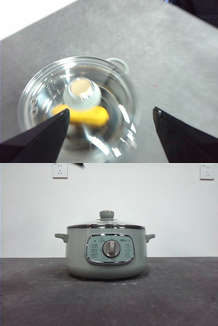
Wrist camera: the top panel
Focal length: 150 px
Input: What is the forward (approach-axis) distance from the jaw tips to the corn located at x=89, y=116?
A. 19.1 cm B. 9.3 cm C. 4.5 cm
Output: A
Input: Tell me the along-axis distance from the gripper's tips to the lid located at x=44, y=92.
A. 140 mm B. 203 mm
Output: B
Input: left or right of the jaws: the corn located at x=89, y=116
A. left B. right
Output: A
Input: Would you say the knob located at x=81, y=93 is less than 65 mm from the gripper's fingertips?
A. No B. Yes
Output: A
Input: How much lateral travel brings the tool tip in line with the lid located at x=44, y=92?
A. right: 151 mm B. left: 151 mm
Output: B
